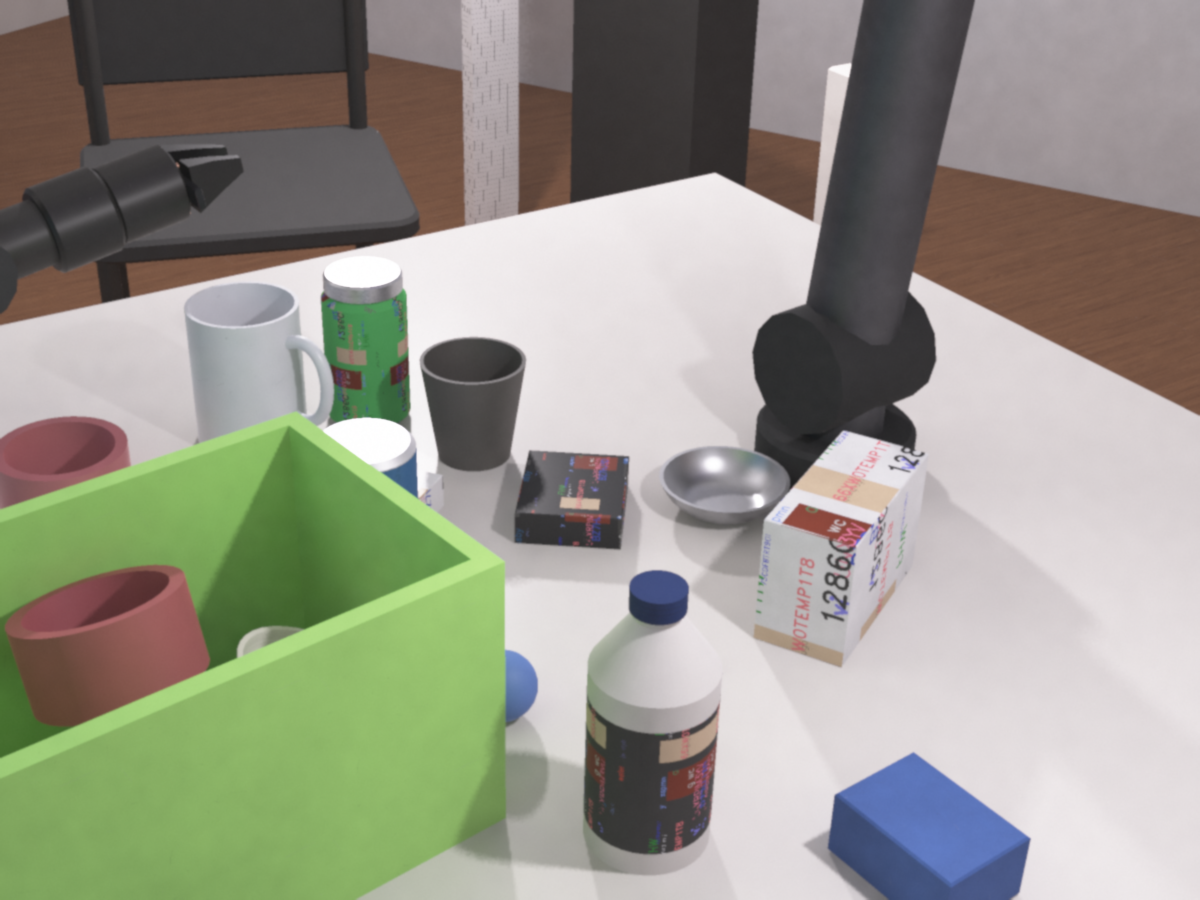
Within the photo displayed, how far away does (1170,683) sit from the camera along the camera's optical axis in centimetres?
101.5

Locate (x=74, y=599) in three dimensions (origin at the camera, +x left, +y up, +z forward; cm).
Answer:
(28.1, -8.0, 86.3)

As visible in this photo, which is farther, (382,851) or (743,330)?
(743,330)

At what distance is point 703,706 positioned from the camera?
0.815 meters

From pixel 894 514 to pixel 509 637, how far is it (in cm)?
26.0

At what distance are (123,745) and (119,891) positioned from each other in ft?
0.260

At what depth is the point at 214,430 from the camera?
3.998 ft

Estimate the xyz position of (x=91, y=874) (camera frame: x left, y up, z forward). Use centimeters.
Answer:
(22.5, -18.8, 71.4)

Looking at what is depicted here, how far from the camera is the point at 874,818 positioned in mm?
842

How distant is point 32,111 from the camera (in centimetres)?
392.5

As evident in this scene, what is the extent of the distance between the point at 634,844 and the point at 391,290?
52.4 cm

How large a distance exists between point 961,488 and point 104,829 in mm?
719

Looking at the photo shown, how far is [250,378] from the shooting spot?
119.2 cm

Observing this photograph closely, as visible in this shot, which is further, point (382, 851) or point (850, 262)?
point (850, 262)

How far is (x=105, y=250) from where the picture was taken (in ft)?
4.024

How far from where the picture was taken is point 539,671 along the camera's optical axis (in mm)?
1009

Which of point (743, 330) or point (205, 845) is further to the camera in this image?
point (743, 330)

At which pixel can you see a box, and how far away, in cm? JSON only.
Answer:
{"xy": [839, 547], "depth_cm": 98.1}
